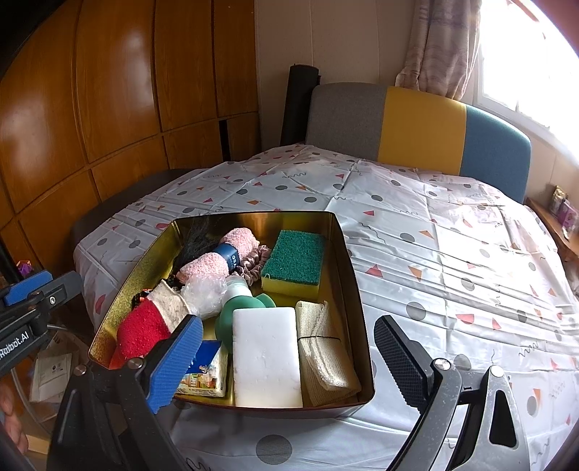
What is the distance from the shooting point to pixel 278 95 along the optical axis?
1203mm

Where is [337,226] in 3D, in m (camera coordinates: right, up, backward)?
(0.069, 0.036, -0.303)

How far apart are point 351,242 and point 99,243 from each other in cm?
56.6

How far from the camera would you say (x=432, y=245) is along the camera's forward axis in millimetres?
353

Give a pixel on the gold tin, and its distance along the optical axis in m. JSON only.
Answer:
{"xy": [347, 261], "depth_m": 0.253}

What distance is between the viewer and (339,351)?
0.190 m

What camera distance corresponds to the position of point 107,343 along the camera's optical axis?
172mm

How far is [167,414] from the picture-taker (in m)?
0.156

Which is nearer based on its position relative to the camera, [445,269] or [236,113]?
[445,269]

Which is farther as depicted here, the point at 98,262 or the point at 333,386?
the point at 98,262

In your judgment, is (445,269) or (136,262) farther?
(136,262)

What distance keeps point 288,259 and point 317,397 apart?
0.164 m

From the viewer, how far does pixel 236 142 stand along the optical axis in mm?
1238

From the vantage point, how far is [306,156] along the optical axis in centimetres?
74.5

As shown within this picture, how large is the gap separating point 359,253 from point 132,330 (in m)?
0.319

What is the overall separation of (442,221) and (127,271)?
0.680 m

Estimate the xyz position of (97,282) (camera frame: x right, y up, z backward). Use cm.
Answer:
(-34.9, -5.4, -29.3)

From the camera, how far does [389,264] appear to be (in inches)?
12.39

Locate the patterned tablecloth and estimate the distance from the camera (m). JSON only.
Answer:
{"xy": [452, 253], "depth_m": 0.335}
